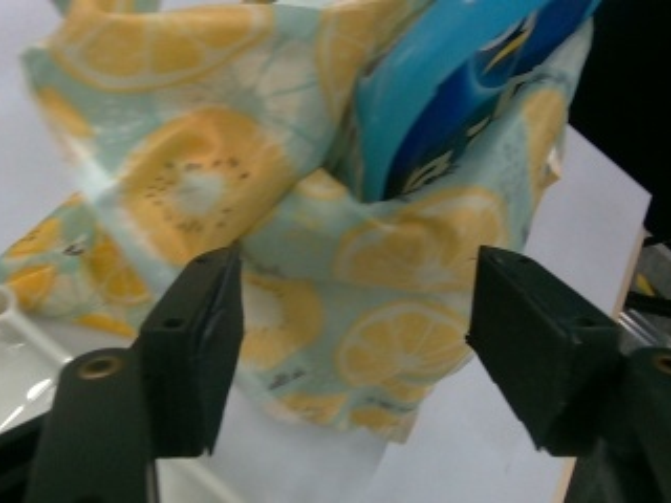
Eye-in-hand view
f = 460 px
1. Which one's further back, the spot at pixel column 26, row 24 or the spot at pixel column 447, row 227?
spot at pixel column 26, row 24
2. what is distance of the bag near column 185, row 189 to the camera
In cm, please. Just the number.
11.6
3. Tell me how far into the scene the spot at pixel column 567, row 472 sits, measured from the camera. In cm, please. Just the number.
31.0
4. camera to the spot at pixel column 267, row 118 longer than camera to the spot at pixel column 558, row 298?
Yes
